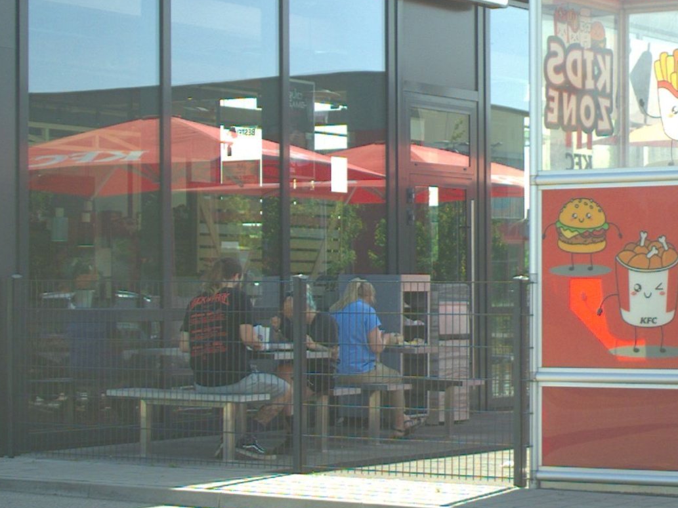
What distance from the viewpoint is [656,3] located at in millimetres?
14690

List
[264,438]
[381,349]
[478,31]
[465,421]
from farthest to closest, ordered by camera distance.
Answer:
[478,31] > [465,421] > [381,349] > [264,438]

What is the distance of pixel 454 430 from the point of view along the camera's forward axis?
1904cm

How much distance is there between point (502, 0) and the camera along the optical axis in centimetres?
2137

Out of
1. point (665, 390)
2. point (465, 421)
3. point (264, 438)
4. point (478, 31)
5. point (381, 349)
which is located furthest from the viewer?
point (478, 31)

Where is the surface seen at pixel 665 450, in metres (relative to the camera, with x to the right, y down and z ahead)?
(1.95, 1.17, 13.34)

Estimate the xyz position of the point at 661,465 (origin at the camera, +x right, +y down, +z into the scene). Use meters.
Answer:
(1.93, 1.26, 13.38)

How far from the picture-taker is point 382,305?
17480mm

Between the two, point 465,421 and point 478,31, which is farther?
point 478,31

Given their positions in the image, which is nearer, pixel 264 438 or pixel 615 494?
pixel 615 494

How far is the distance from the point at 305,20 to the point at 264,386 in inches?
176

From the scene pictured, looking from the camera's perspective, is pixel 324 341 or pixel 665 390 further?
pixel 324 341

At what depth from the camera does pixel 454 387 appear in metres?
18.5

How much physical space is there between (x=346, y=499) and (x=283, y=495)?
40cm

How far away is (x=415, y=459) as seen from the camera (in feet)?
52.8

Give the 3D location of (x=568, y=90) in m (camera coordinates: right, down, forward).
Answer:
(1.42, -1.01, 13.90)

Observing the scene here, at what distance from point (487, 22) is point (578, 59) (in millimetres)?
7393

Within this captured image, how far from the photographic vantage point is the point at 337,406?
16.7m

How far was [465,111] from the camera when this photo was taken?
21.3m

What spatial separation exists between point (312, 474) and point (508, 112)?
7.85 meters

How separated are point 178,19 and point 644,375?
18.9ft

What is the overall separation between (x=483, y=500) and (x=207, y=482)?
1.95 metres

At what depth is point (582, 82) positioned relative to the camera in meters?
14.2
